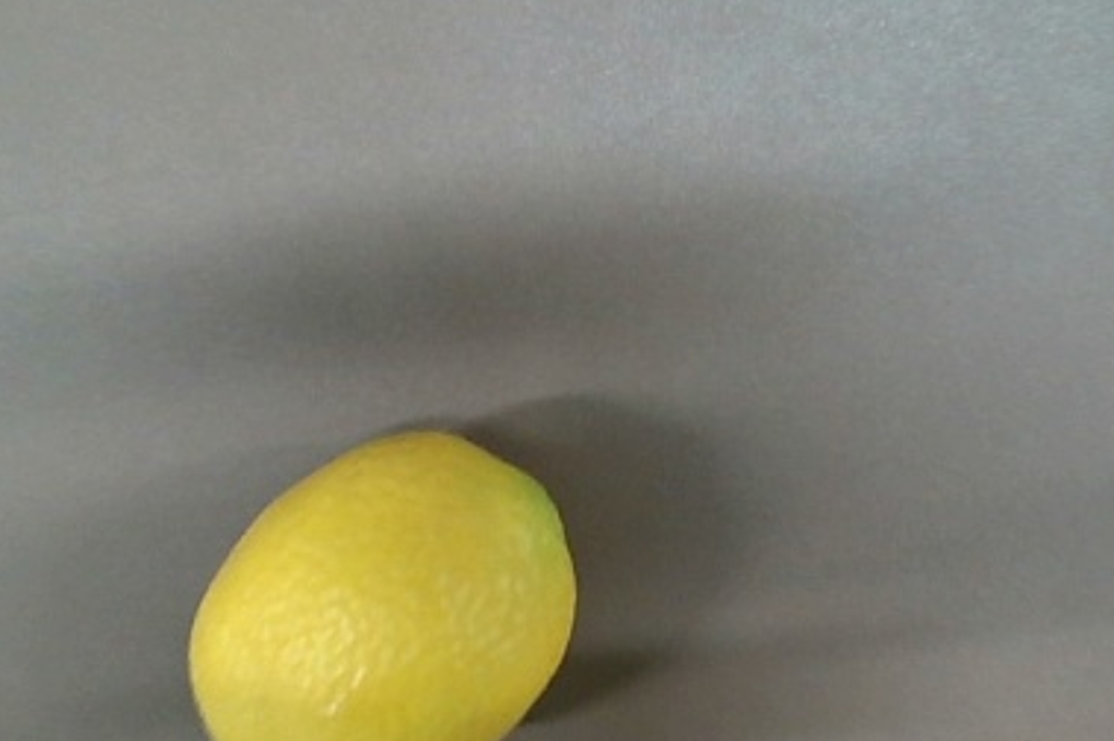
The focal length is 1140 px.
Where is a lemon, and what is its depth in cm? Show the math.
Location: (389, 616)
Edge pixels: (267, 508), (498, 739)
Apparent size = √((498 − 267)² + (739 − 508)²) = 327 px
Real size ≈ 6.1 cm
Depth = focal length × real size / apparent size = 1140 × 6.1 / 327 = 21.3 cm
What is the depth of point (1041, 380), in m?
0.236
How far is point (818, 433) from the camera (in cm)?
24.3
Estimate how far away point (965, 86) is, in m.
0.222
